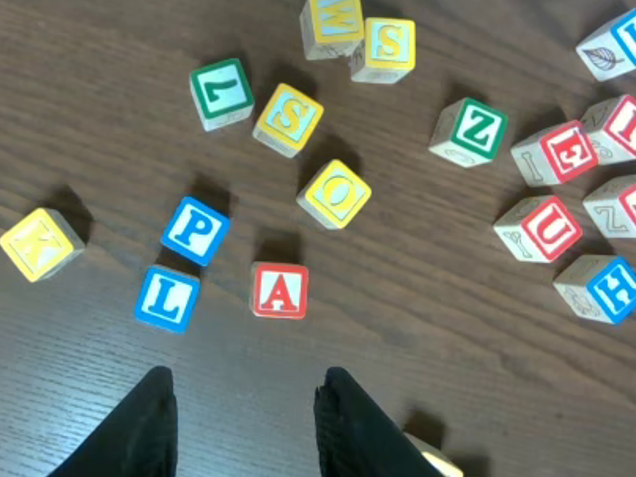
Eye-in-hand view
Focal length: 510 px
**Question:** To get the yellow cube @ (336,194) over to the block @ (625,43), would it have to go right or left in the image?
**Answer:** right

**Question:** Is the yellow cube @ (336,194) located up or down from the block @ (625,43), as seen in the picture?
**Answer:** down

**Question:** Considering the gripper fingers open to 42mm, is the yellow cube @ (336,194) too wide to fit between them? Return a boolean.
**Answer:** false

